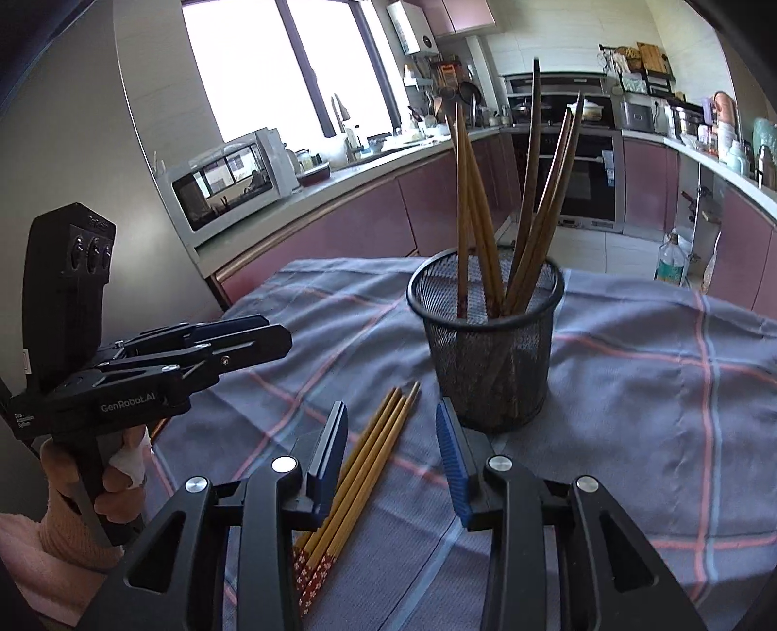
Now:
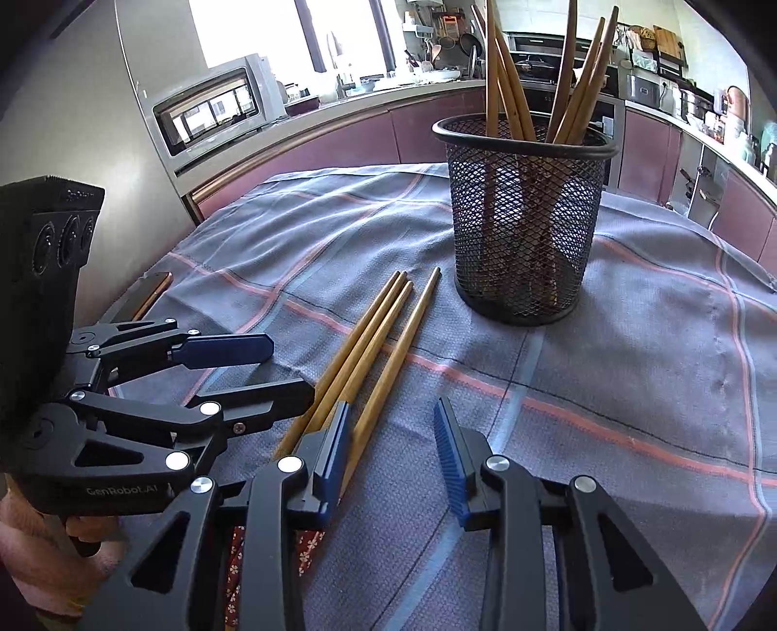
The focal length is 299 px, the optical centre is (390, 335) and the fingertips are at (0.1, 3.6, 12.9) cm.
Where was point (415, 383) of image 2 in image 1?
[402, 482]
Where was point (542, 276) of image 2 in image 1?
[504, 396]
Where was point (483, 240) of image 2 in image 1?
[457, 370]
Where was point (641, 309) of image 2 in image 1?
[601, 404]
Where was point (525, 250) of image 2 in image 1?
[489, 379]
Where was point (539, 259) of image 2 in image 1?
[501, 383]
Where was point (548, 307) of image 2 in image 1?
[510, 419]
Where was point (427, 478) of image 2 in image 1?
[407, 549]
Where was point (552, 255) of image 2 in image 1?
[512, 378]
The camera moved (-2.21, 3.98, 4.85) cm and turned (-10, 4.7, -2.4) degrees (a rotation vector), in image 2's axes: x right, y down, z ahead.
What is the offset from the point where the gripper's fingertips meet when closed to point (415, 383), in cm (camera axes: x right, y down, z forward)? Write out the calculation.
Same point in image 1: (402, 482)
Lens distortion: small
Corrected for the turn = (402, 482) rotated by (10, -4.7, 2.4) degrees = (373, 422)
Shift in x = 373 - 415 = -42 px
Pixels from centre = 373 - 390 = -17 px
Depth = (focal length * move right - pixels from centre * move ahead) / shift = (299 * (-2.21) - (-17) * 4.85) / (-42) = (-660.79 - (-82.45)) / (-42) = -578.34 / (-42) = 13.8 cm
Right of the camera = (x - centre x) * depth / focal length = (415 - 390) * 13.8 / 299 = 1.2 cm
Down from the camera = (y - centre y) * depth / focal length = (383 - 335) * 13.8 / 299 = 2.2 cm
From the fingertips = (right, down, depth) - fingertips = (1.2, 2.2, 13.8) - (0.1, 3.6, 12.9) = (1.1, -1.4, 0.9) cm
Would closing now pinch that exact spot? maybe
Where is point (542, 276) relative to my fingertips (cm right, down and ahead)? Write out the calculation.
Same point in image 1: (504, 396)
Lens distortion: too large to triangulate
Depth by eye ≈ 12.8 cm
Right of the camera ≈ 7.3 cm
Down from the camera ≈ -2.8 cm
From the fingertips = (right, down, depth) - fingertips = (7.3, -2.8, 12.8) - (0.1, 3.6, 12.9) = (7.2, -6.4, -0.1) cm
Would closing now pinch that exact spot? no
